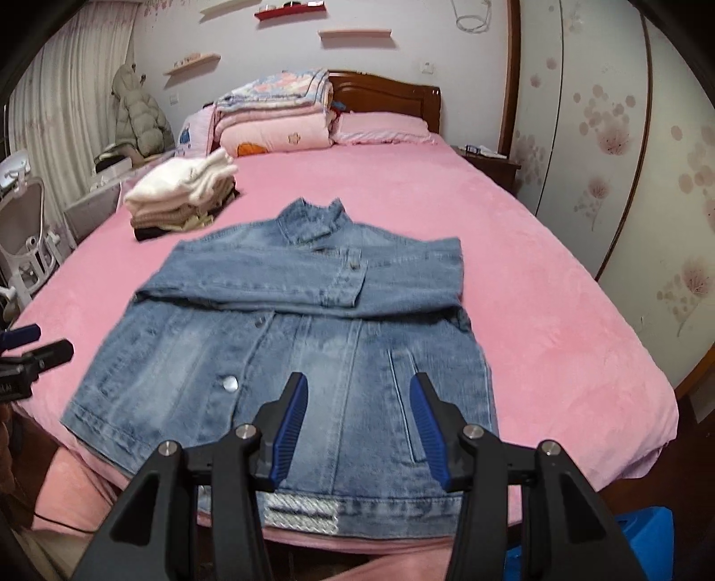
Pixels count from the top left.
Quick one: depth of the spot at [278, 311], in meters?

0.350 meters

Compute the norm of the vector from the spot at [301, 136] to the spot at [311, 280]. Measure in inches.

45.0 inches

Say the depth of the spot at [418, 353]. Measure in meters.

0.280 meters

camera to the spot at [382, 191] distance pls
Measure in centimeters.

73.0 centimeters

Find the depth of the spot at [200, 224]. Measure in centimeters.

58.3 centimeters

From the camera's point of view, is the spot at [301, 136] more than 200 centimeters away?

no

